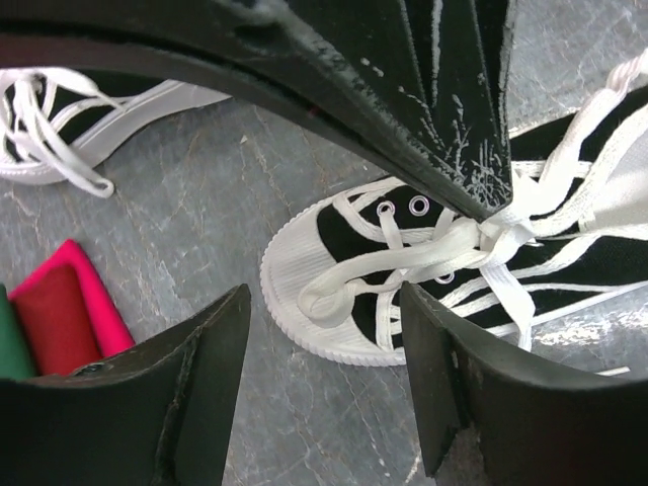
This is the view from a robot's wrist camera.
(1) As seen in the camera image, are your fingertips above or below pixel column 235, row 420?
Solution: above
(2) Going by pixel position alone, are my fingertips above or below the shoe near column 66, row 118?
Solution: below
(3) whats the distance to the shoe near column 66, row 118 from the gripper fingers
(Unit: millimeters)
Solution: 211
